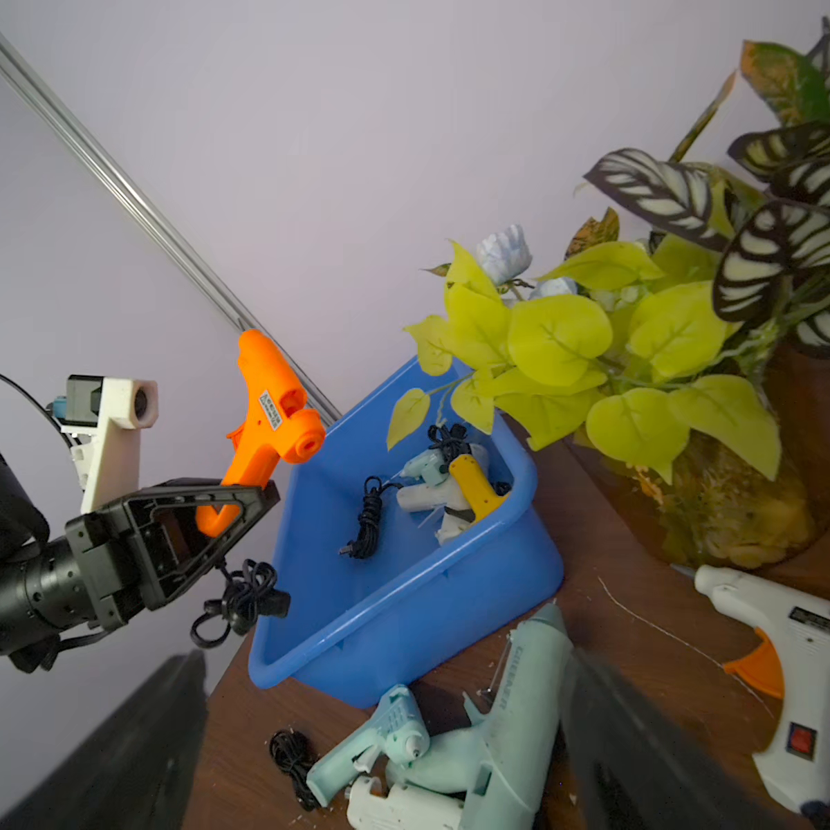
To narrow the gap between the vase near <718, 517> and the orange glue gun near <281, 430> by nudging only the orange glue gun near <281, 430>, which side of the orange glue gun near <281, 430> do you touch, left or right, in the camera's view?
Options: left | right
left
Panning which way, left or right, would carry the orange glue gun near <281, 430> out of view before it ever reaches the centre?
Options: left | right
right
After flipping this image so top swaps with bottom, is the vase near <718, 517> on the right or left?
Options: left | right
right
